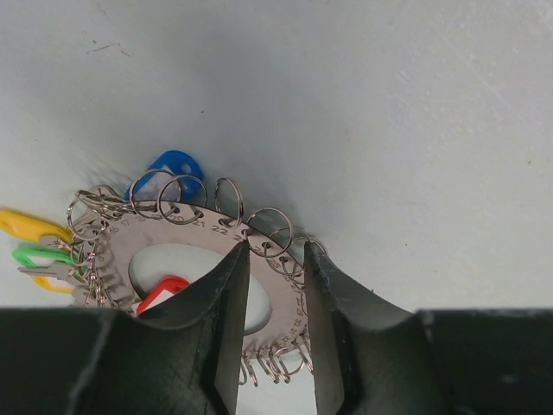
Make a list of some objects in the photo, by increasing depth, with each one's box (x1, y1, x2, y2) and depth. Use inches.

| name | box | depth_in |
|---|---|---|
| metal split ring | [214, 177, 245, 229] | 6.0 |
| metal split ring | [76, 190, 127, 210] | 6.6 |
| metal key ring plate | [96, 201, 307, 359] | 6.9 |
| yellow key tag | [0, 209, 71, 244] | 7.7 |
| metal split ring | [70, 239, 99, 267] | 7.9 |
| silver metal key | [18, 262, 86, 286] | 8.4 |
| metal split ring | [269, 348, 291, 384] | 9.0 |
| metal split ring | [256, 351, 280, 384] | 9.1 |
| yellow key tag | [31, 276, 74, 294] | 9.1 |

